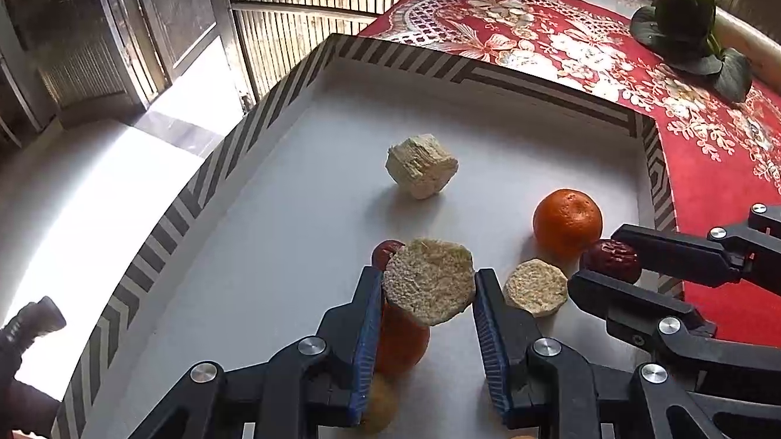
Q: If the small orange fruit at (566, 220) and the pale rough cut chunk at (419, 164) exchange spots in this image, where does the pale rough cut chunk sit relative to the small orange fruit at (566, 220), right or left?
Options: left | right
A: right
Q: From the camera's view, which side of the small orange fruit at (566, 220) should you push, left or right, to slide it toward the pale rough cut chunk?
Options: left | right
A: right
